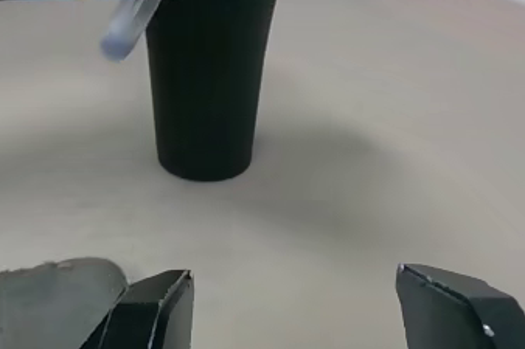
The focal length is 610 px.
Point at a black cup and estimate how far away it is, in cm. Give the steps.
Location: (213, 148)
Edges: (149, 59), (261, 78)
Apparent size = √((261 − 149)² + (78 − 59)²) = 114 px
True size ≈ 6.2 cm
Distance = focal length × true size / apparent size = 610 × 6.2 / 114 = 33.2 cm
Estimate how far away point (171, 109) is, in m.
0.335
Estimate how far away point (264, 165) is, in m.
0.373
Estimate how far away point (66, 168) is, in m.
0.352
